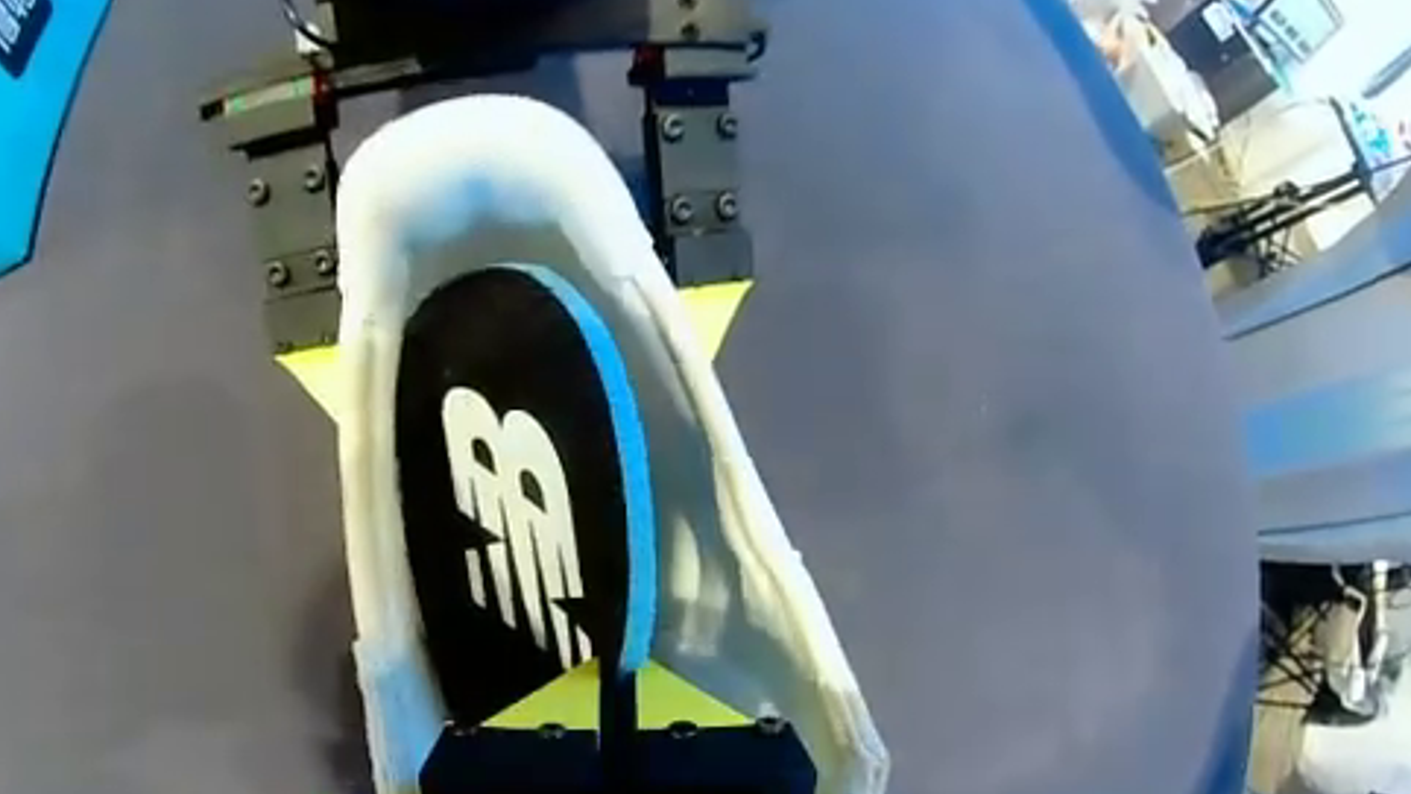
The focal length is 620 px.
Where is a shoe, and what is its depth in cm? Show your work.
Location: (525, 353)
Endpoints: (343, 510), (753, 466)
Span in pixels = √((753 − 343)² + (510 − 466)²) = 412 px
Real span ≈ 7.8 cm
Depth = focal length × real span ÷ span in pixels = 620 × 7.8 ÷ 412 = 11.7 cm
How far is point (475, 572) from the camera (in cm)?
11.5
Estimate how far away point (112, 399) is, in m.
0.173
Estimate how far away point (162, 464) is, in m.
0.172
